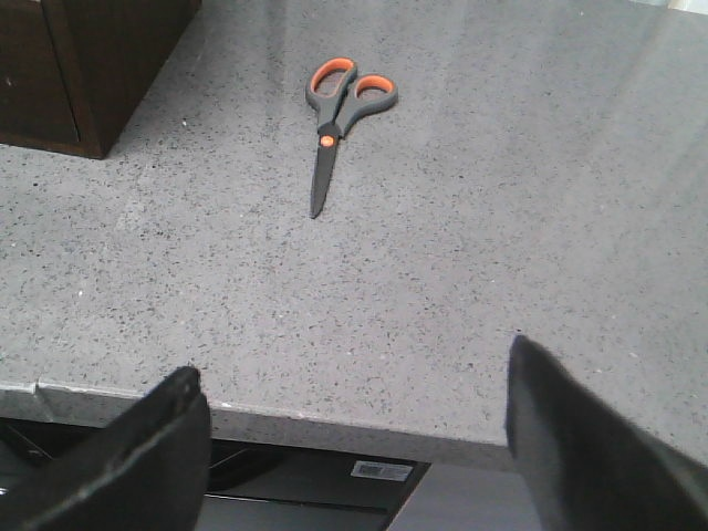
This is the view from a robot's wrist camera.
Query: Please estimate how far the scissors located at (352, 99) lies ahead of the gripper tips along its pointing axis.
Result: 38.6 centimeters
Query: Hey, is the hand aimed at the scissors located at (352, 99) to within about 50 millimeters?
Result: yes
